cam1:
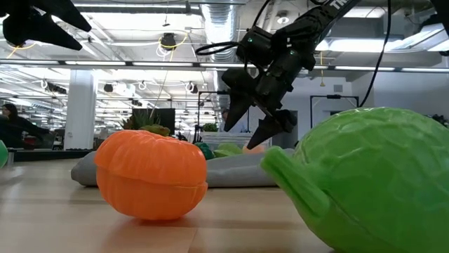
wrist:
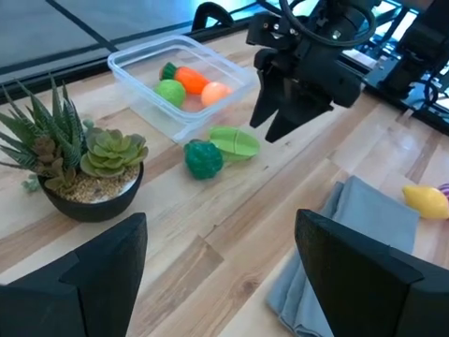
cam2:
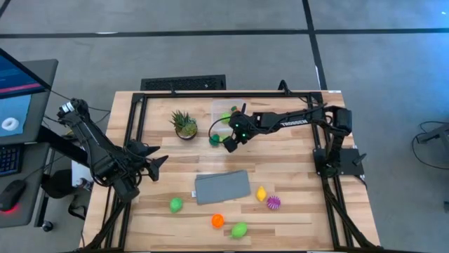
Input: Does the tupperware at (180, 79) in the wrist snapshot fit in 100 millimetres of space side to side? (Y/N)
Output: N
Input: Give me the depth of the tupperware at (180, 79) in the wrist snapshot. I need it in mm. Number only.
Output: 493
